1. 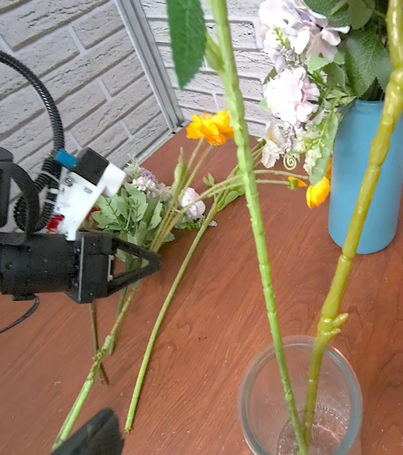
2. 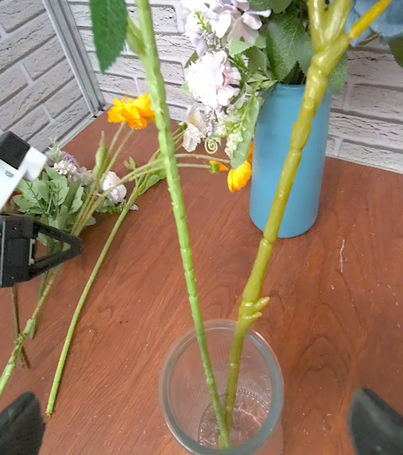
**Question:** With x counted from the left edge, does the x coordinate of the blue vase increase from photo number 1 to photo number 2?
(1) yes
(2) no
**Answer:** (2) no

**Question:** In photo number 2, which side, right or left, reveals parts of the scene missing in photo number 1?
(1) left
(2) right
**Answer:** (2) right

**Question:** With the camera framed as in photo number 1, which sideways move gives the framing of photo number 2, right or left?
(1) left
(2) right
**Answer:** (2) right

